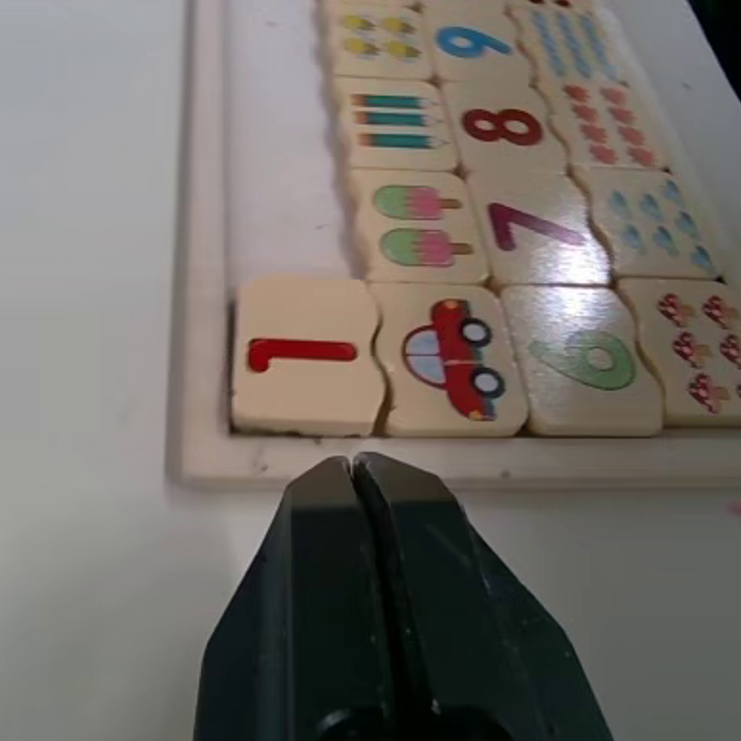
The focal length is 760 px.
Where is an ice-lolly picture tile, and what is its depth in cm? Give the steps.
Location: (443, 345)
Endpoints: (380, 359), (514, 359)
Apparent span = 514 − 380 = 134 px
Physical span ≈ 2.7 cm
Distance = focal length × physical span ÷ apparent span = 760 × 2.7 ÷ 134 = 15.3 cm
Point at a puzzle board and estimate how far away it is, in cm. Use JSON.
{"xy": [290, 202], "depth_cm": 17.4}
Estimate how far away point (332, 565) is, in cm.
7.1
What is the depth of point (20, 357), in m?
0.145
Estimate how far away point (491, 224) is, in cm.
17.1
